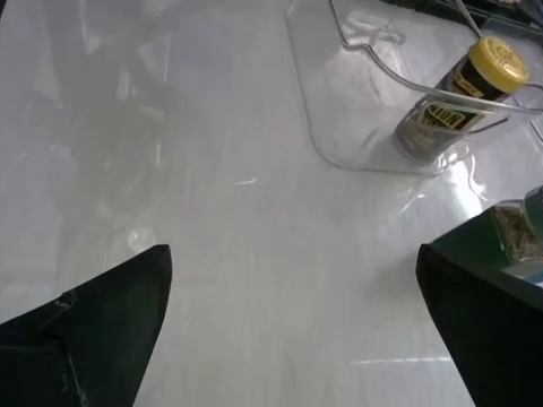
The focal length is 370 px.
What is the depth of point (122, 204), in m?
0.245
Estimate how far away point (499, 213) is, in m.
0.241
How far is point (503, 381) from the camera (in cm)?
7.5
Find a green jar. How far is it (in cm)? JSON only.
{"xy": [537, 231], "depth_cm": 21.4}
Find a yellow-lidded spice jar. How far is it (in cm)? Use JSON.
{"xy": [490, 74], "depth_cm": 26.8}
